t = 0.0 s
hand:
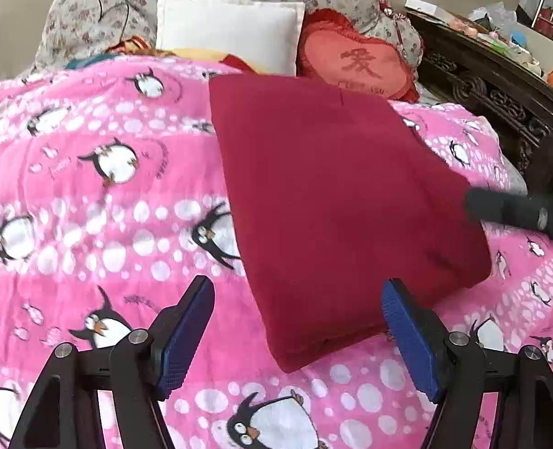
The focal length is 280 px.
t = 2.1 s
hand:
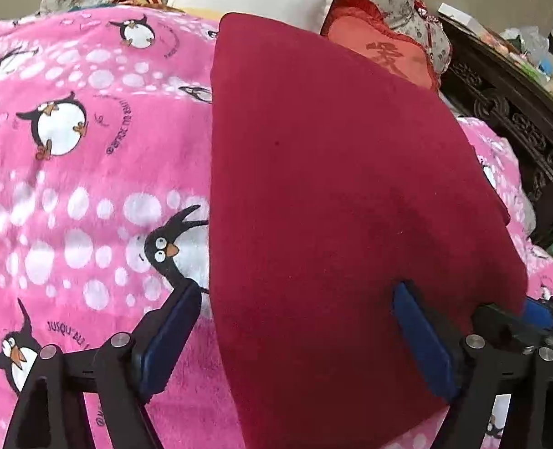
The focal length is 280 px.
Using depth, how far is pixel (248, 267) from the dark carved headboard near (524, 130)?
42.1 inches.

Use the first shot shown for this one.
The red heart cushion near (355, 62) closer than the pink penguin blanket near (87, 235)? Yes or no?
No.

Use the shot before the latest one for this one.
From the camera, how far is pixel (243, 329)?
6.7 inches.

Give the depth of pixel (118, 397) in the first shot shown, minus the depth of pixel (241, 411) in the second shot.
-1.8 inches.

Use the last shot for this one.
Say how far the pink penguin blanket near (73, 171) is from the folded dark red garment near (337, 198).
5.1 inches.

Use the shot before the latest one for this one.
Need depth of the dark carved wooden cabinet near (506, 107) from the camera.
27.4 inches.

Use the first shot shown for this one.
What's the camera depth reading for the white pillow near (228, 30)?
21.8 inches.

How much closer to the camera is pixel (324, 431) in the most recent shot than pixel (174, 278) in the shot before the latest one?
3.4 inches.

